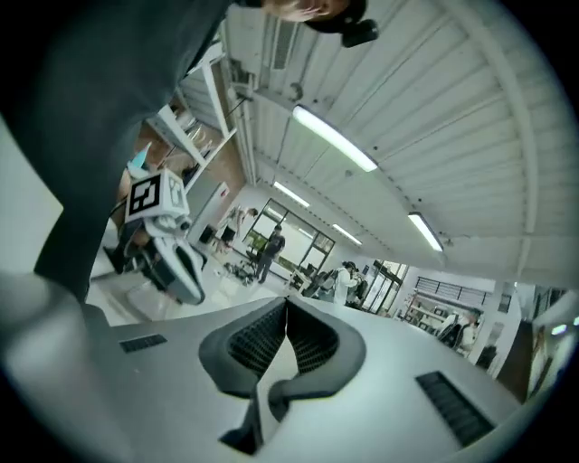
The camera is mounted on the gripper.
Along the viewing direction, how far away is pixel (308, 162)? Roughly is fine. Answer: About 278 cm.
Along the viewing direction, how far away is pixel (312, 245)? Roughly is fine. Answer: About 563 cm.
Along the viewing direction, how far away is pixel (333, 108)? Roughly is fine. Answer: About 136 cm.
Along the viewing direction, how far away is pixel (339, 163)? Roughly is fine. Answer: About 227 cm.
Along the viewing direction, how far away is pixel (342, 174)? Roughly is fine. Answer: About 250 cm.
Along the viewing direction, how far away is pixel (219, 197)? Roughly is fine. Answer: About 242 cm.
